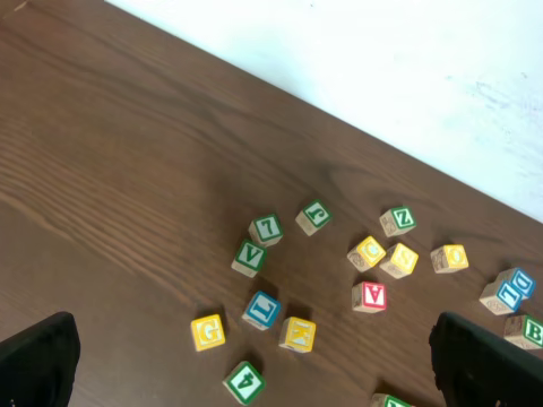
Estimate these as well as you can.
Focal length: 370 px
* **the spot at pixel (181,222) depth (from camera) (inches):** 17.8
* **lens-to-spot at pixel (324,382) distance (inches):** 16.2
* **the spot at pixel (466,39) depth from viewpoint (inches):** 16.3
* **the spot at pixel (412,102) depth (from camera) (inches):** 19.9
